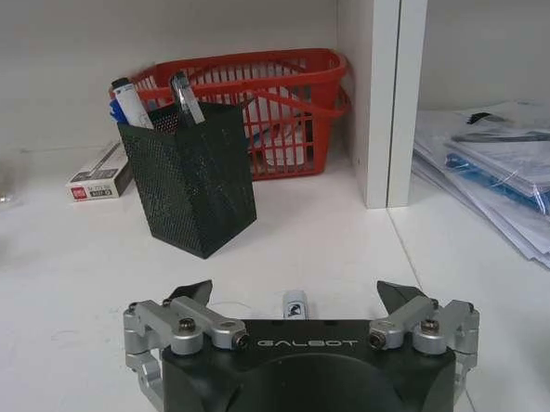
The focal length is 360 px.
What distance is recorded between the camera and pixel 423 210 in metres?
0.335

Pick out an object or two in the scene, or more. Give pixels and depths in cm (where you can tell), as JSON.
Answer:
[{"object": "black mesh pen cup", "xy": [191, 176]}, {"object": "small white box", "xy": [98, 176], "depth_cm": 41.4}, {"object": "red basket", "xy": [273, 95], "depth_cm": 34.6}]

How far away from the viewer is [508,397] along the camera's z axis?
182 millimetres

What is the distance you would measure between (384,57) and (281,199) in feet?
0.547

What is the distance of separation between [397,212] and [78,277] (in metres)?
0.283

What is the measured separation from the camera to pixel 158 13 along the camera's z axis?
47.9cm

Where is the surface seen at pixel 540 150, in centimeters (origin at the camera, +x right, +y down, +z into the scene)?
(23.3, -4.9, 31.5)

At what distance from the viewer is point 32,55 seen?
511 millimetres

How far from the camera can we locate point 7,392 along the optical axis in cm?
21.2

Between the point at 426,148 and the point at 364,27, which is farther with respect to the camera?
the point at 426,148

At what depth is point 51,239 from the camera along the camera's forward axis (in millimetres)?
351

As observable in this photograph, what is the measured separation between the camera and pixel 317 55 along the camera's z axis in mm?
478

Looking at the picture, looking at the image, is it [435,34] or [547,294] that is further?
[435,34]

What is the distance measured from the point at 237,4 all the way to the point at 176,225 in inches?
12.94

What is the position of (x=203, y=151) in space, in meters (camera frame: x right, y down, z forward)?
(-0.054, -0.041, 0.275)

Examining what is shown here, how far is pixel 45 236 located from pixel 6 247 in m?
0.035

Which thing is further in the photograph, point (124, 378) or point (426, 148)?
point (426, 148)

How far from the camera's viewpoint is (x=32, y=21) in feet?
1.603
